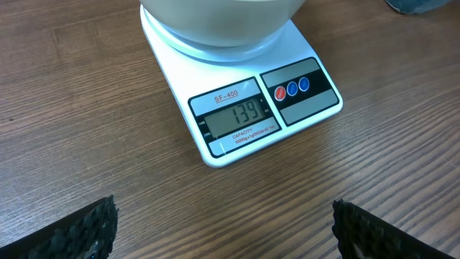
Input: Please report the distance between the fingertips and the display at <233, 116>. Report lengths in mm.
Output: Roughly 114 millimeters.
